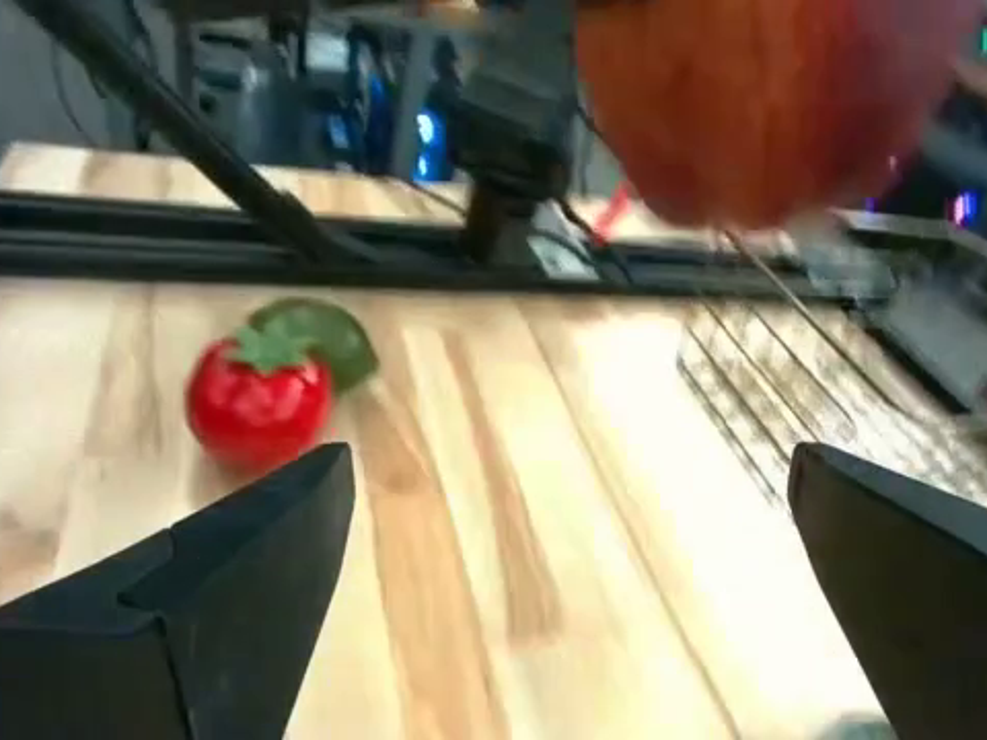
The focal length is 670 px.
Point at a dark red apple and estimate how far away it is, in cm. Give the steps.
Location: (763, 95)
Opposite edges: (595, 114), (928, 114)
Apparent span = 928 - 595 = 333 px
Physical span ≈ 5.4 cm
Depth = focal length · physical span / apparent span = 670 · 5.4 / 333 = 10.9 cm
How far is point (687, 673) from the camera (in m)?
0.316
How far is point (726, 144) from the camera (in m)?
0.106
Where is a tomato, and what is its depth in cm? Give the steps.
Location: (262, 387)
Opposite edges: (191, 375), (324, 426)
Apparent span = √((324 - 191)² + (426 - 375)²) = 142 px
Physical span ≈ 6.5 cm
Depth = focal length · physical span / apparent span = 670 · 6.5 / 142 = 30.7 cm
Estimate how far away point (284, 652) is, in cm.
8.2
